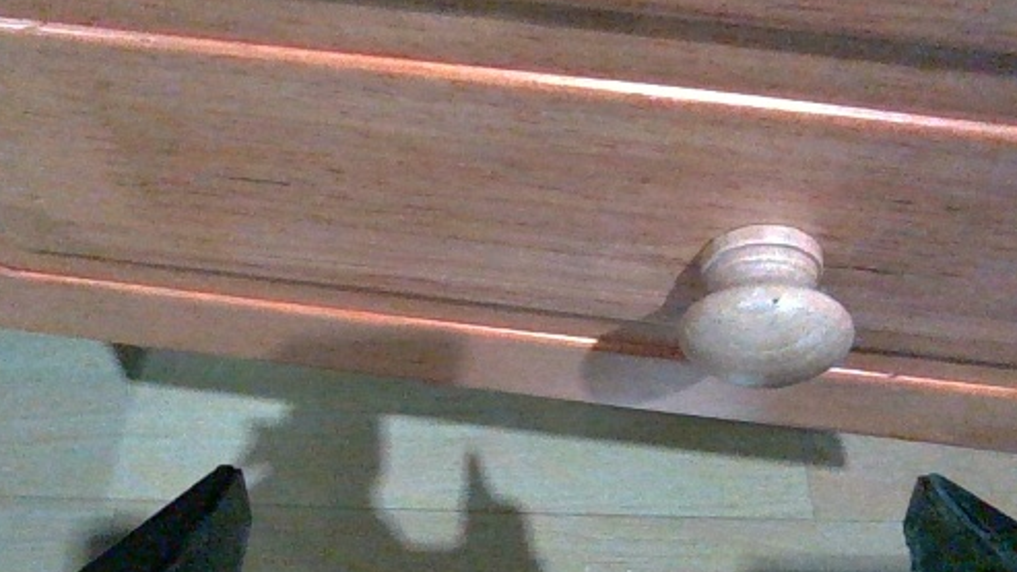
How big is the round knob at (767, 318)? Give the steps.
Actual size ≈ 2.5 cm
Edges: (767, 226), (767, 387)
Size in the image = 387 − 226 = 161 px
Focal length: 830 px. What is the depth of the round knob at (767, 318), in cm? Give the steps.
Distance from the camera = focal length × actual size / size in the image = 830 × 2.5 / 161 = 12.9 cm
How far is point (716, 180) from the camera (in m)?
0.116
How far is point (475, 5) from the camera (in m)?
0.097
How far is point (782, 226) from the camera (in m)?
0.122
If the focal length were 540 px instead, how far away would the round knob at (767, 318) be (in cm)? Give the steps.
Distance from the camera = focal length × actual size / size in the image = 540 × 2.5 / 161 = 8.4 cm
